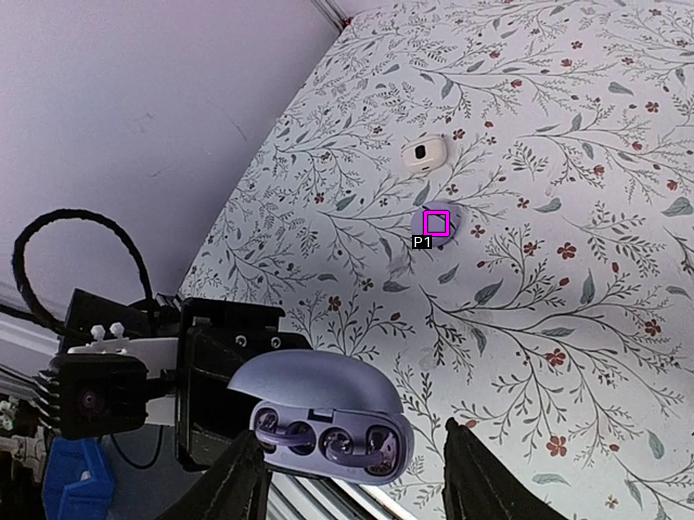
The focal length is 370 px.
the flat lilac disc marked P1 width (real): 2.1 inches.
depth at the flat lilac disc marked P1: 14.3 inches.
